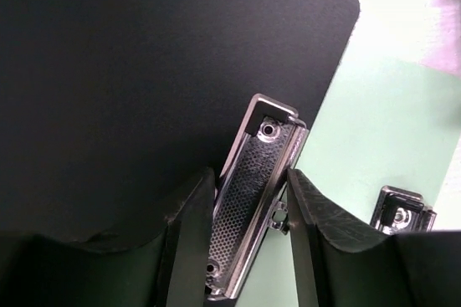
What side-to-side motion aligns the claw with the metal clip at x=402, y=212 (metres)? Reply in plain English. I need to move sideways to line up with the metal clip at x=402, y=212, and the move is 0.073 m right.
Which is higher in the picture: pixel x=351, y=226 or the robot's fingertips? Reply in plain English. In the picture, the robot's fingertips appear higher than pixel x=351, y=226.
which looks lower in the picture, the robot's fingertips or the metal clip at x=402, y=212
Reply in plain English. The metal clip at x=402, y=212 is lower in the picture.
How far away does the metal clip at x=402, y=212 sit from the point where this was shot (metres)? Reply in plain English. Relative to the camera, the metal clip at x=402, y=212 sits at a depth of 0.159 m.
